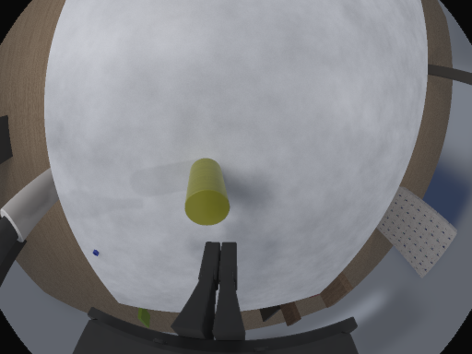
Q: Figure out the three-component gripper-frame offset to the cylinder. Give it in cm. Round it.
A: 1 cm to the left, 3 cm up and 1 cm forward
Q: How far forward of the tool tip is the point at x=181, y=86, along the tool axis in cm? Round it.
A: about 5 cm
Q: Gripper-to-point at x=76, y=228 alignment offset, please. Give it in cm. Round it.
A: 22 cm to the left and 4 cm down
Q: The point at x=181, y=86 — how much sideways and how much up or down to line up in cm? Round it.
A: 3 cm to the left and 11 cm up
